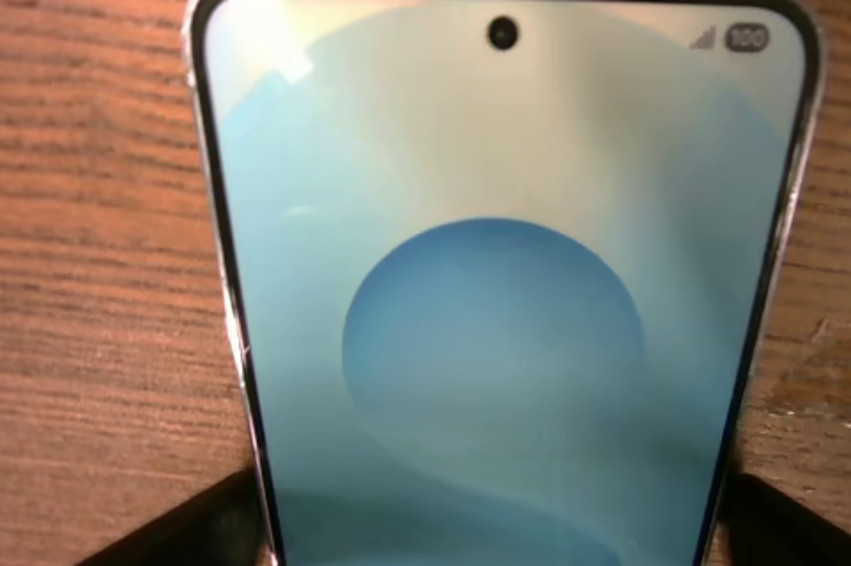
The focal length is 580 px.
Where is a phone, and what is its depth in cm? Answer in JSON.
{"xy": [506, 152], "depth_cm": 7.0}
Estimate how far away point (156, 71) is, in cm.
7.2
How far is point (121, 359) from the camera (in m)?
0.09
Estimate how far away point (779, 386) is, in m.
0.09
